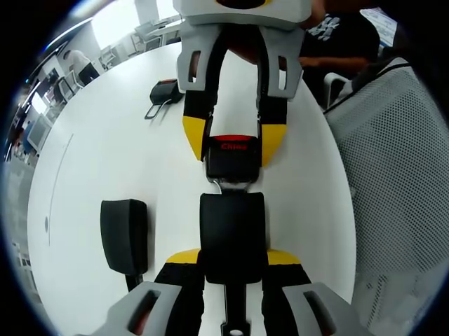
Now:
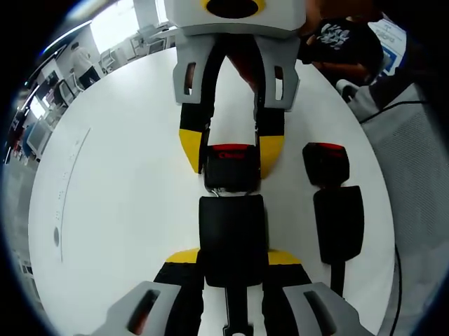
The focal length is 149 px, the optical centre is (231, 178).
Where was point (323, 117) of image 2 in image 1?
hidden
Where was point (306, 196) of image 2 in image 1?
hidden
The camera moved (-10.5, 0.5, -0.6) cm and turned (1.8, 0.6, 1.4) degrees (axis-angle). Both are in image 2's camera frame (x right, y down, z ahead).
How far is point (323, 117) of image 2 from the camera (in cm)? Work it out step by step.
In image 1: hidden, so can't triangulate
Depth by eye ≈ 18.9 cm
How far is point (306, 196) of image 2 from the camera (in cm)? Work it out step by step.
In image 1: hidden, so can't triangulate
Depth by eye ≈ 14.2 cm
